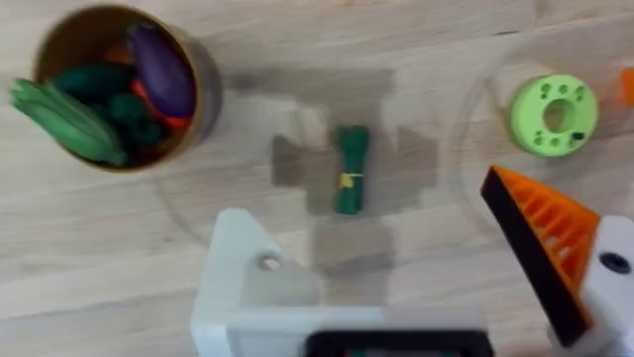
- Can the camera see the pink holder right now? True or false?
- False
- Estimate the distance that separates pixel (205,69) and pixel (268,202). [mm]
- About 171 millimeters
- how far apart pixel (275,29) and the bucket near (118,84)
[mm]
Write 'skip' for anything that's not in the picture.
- About 180 millimeters
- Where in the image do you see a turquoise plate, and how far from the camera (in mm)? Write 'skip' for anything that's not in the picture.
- skip
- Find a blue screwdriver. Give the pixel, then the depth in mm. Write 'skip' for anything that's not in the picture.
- skip
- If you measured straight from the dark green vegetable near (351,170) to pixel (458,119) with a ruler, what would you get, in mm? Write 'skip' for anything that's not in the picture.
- About 144 millimeters
